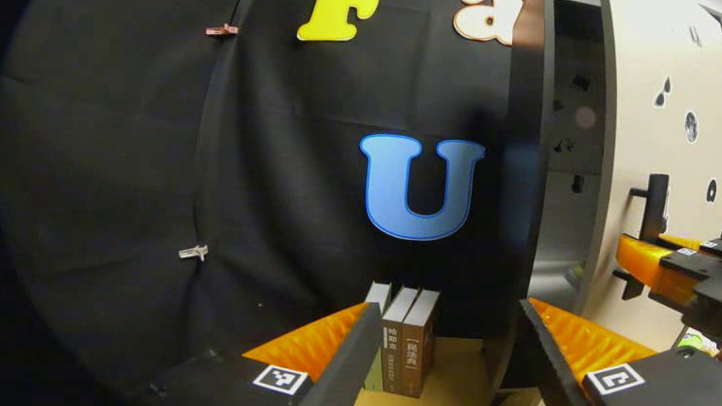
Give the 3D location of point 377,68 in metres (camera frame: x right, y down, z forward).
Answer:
(0.028, -0.418, 0.786)

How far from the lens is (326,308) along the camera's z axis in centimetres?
91.6

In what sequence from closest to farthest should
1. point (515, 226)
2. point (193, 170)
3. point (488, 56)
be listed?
point (515, 226) → point (488, 56) → point (193, 170)

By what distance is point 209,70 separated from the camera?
83.1 centimetres

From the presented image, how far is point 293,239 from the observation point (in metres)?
0.895

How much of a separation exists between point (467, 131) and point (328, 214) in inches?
18.12

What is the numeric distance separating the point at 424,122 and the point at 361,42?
0.329m

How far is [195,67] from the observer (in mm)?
776

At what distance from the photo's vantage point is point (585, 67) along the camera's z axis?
540mm

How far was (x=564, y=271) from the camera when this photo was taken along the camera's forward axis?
23.13 inches

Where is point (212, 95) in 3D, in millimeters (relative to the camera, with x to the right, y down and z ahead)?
(-493, -344, 850)

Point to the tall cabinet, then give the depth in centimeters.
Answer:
[528,192], 39.3 centimeters

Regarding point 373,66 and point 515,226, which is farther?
point 373,66

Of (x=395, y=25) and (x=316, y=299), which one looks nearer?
(x=395, y=25)

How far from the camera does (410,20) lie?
748 mm

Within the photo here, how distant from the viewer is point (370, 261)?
87.9 cm

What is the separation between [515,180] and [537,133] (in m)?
0.139

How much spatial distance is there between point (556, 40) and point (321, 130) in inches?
26.85
